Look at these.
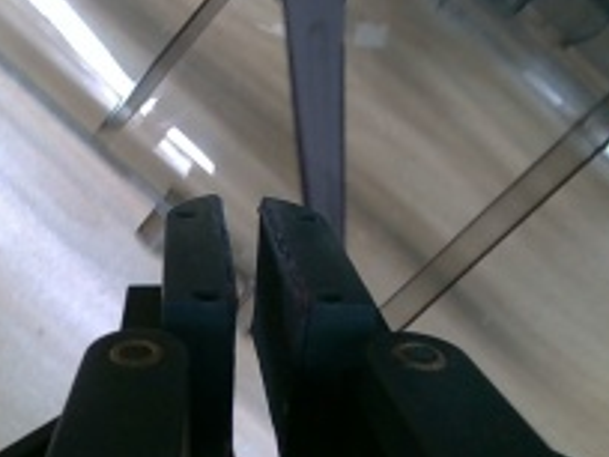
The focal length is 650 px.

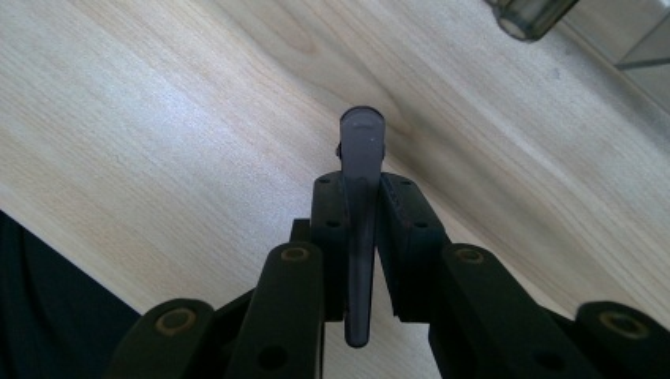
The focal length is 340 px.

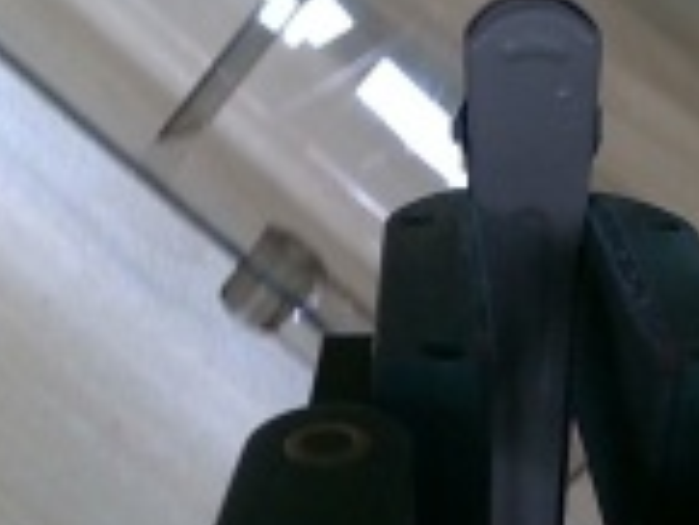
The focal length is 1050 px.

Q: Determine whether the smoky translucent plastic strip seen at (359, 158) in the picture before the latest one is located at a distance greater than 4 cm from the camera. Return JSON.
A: {"result": true}
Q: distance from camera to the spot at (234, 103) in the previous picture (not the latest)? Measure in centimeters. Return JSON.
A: {"result_cm": 13.3}
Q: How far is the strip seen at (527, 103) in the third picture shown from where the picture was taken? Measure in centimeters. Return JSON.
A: {"result_cm": 8.8}
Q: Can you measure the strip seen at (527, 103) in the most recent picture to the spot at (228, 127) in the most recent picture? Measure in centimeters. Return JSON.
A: {"result_cm": 13.2}
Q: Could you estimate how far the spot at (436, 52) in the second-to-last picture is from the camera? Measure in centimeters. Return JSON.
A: {"result_cm": 12.4}
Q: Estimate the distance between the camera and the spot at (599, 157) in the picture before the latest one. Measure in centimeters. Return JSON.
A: {"result_cm": 12.5}
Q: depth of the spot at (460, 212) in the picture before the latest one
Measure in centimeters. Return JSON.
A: {"result_cm": 13.3}
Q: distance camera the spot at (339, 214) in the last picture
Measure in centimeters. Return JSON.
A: {"result_cm": 21.3}
